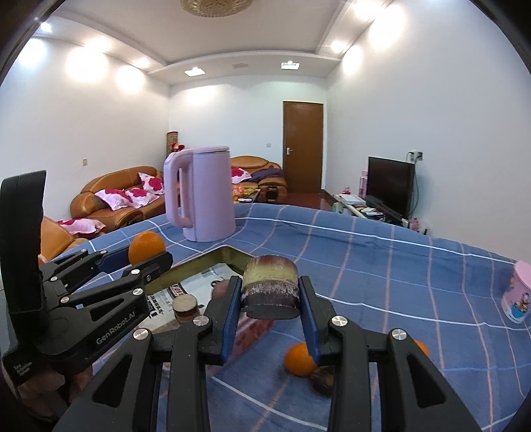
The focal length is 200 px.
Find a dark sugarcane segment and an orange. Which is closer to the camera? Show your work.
Dark sugarcane segment: at (270, 287), depth ≈ 9.8 cm
Orange: at (146, 246), depth ≈ 15.7 cm
Compare the depths: 9.8 < 15.7
Answer: dark sugarcane segment
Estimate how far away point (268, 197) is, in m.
3.288
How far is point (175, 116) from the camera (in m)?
3.802
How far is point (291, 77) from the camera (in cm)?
353.5
